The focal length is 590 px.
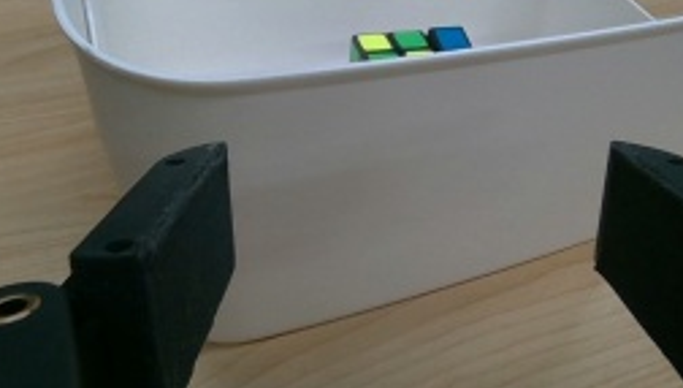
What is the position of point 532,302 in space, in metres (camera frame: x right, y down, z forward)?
(0.088, 0.050, 0.272)

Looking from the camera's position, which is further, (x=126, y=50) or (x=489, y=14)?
(x=489, y=14)

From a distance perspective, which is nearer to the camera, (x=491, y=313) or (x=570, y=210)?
(x=570, y=210)

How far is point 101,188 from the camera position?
11.31 inches

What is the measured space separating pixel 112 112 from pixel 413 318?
0.544 feet

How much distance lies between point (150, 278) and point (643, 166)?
0.237 feet

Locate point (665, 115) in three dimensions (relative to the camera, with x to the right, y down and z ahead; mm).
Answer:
(117, -28, 206)

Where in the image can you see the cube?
[410, 42]

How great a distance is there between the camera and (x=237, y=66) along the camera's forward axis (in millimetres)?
329

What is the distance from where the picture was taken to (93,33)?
0.228 meters

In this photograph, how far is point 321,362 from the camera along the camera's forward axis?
0.244 metres

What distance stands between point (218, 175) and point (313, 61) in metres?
0.263

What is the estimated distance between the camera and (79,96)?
0.325 metres

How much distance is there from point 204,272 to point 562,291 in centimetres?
22.8

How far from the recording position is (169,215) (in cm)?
7.6

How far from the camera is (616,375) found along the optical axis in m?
0.253

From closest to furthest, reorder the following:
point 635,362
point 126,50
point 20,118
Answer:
point 635,362 → point 126,50 → point 20,118

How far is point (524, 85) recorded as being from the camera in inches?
6.27
